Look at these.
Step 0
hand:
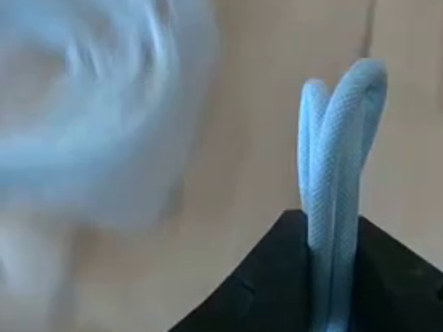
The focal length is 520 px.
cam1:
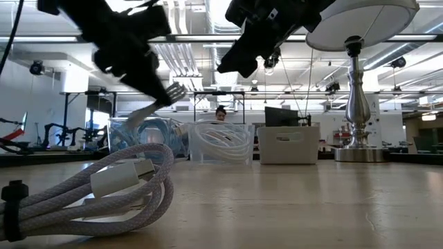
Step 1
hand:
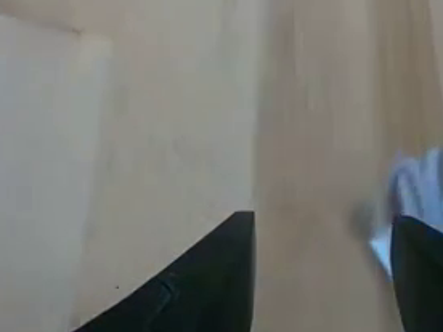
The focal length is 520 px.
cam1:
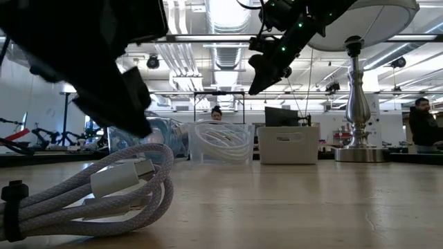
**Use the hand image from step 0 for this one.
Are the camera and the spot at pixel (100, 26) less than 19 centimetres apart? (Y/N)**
N

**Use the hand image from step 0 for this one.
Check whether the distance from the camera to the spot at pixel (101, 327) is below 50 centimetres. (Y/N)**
Y

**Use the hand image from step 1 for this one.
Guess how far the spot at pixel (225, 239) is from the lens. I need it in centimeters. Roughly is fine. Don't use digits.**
nine centimetres

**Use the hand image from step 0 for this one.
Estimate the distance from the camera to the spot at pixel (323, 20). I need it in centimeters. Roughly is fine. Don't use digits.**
twenty-five centimetres

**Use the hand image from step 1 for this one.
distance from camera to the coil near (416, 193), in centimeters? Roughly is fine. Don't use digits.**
eighteen centimetres

